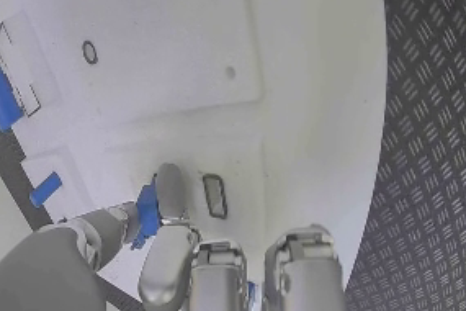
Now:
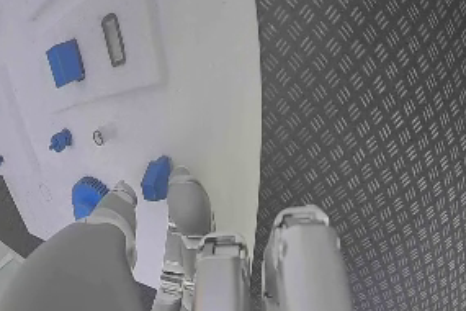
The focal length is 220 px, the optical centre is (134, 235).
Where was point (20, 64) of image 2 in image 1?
[89, 158]
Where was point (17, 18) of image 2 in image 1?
[83, 115]
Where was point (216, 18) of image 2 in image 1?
[322, 211]
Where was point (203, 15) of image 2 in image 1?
[311, 204]
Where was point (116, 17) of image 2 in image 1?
[219, 176]
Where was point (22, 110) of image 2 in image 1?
[92, 194]
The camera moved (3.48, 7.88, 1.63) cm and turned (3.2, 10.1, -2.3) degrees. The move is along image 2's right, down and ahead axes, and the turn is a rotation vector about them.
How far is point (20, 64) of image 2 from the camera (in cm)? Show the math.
Same point in image 1: (89, 158)
Lens distortion: too large to triangulate
Depth by eye ~ 16.3 cm
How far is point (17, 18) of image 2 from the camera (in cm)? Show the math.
Same point in image 1: (83, 115)
Lens distortion: too large to triangulate
Depth by eye ~ 13.5 cm
